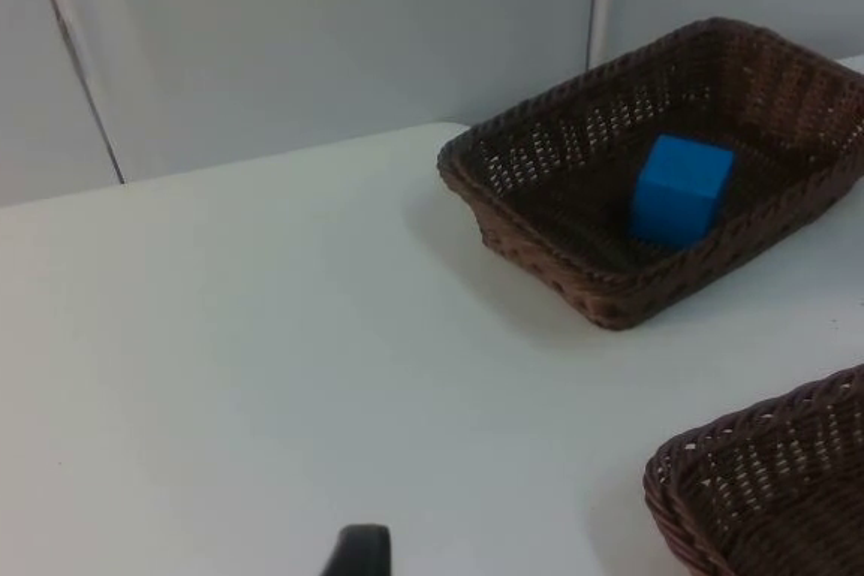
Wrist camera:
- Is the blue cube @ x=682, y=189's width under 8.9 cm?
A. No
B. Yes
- B
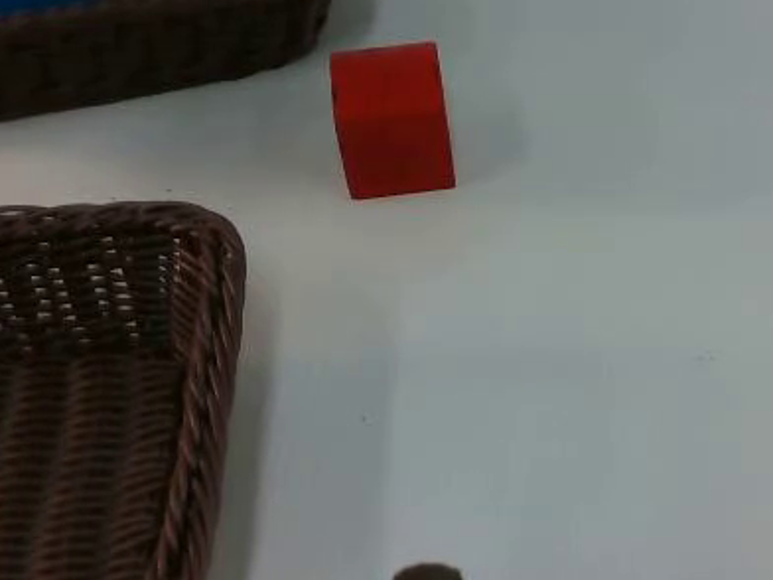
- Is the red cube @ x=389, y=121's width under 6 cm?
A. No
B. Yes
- B
